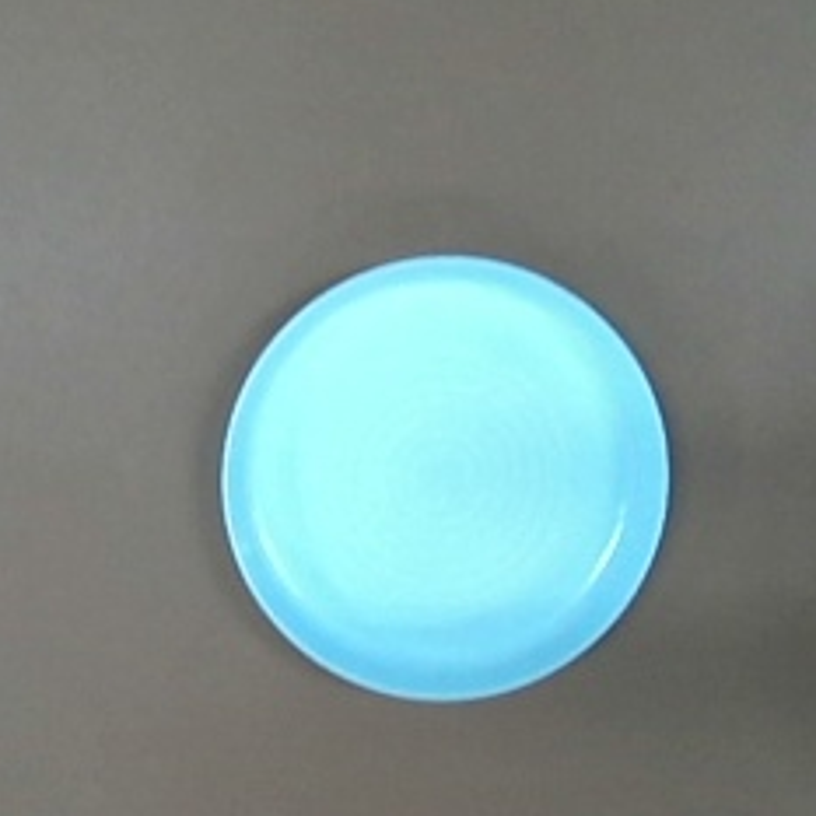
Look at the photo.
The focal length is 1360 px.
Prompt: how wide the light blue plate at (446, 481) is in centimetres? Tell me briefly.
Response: 18.7cm, roughly.

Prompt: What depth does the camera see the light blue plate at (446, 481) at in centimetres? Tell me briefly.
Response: Around 57.9cm.

